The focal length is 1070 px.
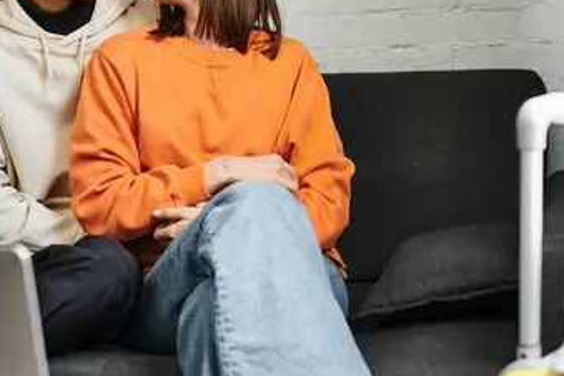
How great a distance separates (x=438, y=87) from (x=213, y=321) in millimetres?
838

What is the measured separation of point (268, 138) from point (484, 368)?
563mm

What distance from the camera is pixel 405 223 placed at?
6.48ft

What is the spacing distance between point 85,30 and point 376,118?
58 centimetres

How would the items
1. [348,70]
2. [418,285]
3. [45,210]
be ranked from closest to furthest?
[418,285], [45,210], [348,70]

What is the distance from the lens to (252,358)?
1.33 m

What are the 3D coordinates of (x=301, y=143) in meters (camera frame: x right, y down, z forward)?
(0.03, -0.07, 1.80)

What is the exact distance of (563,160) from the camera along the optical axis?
2174mm

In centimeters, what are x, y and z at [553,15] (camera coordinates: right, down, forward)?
(56, -35, 219)

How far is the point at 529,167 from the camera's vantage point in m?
1.28

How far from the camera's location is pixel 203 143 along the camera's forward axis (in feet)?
5.84

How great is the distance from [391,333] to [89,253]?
47 centimetres

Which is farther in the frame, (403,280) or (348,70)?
(348,70)

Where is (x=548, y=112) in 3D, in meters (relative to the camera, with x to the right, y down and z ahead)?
(0.32, -0.09, 1.29)

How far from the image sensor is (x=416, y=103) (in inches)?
79.9

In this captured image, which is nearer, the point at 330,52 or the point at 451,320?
the point at 451,320

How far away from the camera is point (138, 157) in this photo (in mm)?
1790

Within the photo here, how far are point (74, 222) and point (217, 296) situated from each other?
0.64 meters

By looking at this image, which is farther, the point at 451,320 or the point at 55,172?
the point at 55,172

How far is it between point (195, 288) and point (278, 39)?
1.78 feet

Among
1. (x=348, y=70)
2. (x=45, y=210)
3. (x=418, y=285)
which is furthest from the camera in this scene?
(x=348, y=70)

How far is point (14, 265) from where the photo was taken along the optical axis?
0.64 m

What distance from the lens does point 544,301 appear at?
144 centimetres
